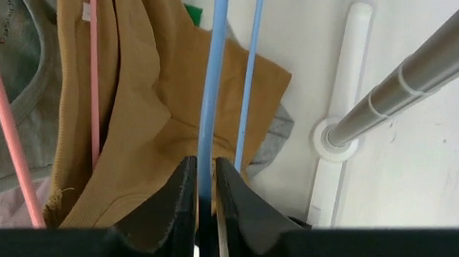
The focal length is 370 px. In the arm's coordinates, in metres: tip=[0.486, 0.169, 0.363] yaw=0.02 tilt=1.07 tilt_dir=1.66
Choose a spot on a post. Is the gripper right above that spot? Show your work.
Post: pixel (415, 73)
Going straight down, the gripper lands at: (245, 179)
Offset right in the image ~ 0.093 m
Offset up in the image ~ 0.040 m
Image right, in the arm's axes = (cos(yaw), sin(yaw)) = (cos(0.02), sin(0.02)) = (1.000, 0.020)
Image up, in the arm's axes = (-sin(yaw), cos(yaw)) = (-0.020, 1.000)
Move = offset right * image right + offset up * image up = 0.093 * (1.000, 0.020) + 0.040 * (-0.020, 1.000) = (0.092, 0.042) m
Goal = tip + move = (0.486, 0.169) + (0.092, 0.042) = (0.578, 0.211) m
Length of the move = sqrt(0.092**2 + 0.042**2) = 0.101 m
Lined up (within 0.02 m)? 0.101 >= 0.02, so no
